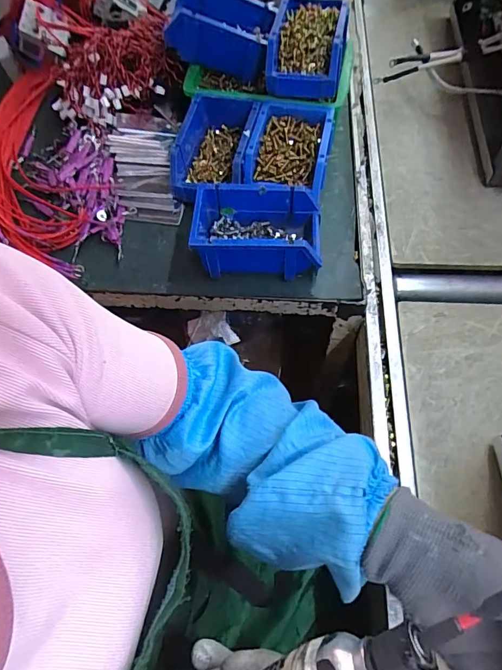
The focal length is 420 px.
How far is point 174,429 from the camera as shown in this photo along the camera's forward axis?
31.1 centimetres

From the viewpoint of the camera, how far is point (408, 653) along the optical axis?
183 millimetres

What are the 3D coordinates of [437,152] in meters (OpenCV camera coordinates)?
(0.323, -0.314, 0.702)

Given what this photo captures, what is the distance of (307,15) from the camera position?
2.006ft

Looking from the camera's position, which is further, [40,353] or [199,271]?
[199,271]

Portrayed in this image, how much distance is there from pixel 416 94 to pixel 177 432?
2.515ft

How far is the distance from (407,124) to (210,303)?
51.7 cm

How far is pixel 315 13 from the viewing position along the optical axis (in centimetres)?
61.6

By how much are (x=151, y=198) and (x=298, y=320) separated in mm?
464

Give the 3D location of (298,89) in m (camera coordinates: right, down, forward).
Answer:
(0.069, -0.356, 0.597)

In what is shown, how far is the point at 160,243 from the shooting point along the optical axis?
576 mm

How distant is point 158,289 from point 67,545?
36.8cm

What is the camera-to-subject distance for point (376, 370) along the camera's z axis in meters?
0.507

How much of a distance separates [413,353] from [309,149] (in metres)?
0.323

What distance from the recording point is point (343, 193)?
0.619 metres

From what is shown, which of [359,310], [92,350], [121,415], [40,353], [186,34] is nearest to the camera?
[40,353]

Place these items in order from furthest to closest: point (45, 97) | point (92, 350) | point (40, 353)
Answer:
point (45, 97)
point (92, 350)
point (40, 353)

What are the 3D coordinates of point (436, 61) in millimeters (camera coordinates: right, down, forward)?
(323, -476, 708)

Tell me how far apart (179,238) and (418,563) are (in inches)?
18.71

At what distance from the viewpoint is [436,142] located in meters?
0.712

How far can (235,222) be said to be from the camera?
568mm

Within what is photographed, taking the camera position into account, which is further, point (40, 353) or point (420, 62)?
point (420, 62)

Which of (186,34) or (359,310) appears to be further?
(186,34)
